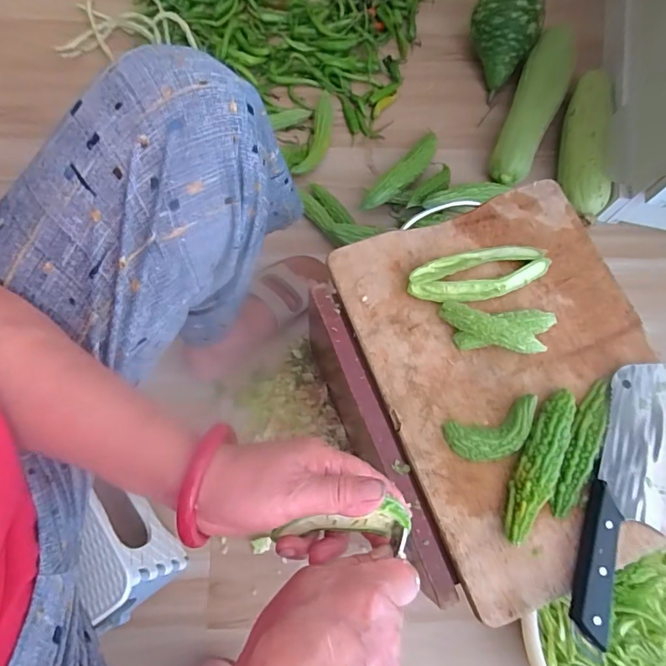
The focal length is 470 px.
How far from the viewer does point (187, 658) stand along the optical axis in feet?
1.957

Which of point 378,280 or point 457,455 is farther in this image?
point 378,280

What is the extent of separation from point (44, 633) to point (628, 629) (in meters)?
0.621

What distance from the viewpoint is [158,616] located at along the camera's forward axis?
60.7 cm

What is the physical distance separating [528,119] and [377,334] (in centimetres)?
52.9

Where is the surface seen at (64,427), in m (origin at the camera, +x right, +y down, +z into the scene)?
(-0.169, 0.059, 0.296)

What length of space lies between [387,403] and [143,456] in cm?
25.3

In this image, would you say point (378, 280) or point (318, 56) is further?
point (318, 56)

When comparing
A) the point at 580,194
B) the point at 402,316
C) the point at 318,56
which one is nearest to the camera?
the point at 402,316

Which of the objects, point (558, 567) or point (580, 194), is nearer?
point (558, 567)

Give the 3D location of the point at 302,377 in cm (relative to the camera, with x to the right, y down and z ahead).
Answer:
(-4.6, 6.7, 70.4)

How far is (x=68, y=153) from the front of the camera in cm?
30.8

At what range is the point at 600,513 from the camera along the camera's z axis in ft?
1.395

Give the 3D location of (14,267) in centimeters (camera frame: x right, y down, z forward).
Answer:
(-22.3, -4.5, 32.9)

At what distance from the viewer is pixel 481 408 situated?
475 mm

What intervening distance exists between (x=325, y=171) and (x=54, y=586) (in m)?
0.699

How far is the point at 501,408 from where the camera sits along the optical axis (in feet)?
1.557

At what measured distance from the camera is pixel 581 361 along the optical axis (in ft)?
1.616

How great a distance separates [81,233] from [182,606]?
522 mm

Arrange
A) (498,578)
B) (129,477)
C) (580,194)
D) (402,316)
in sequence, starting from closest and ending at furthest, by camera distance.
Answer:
1. (129,477)
2. (498,578)
3. (402,316)
4. (580,194)

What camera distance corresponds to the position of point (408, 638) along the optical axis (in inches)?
24.27

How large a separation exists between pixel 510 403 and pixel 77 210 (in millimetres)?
416

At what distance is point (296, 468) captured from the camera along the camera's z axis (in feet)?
0.916
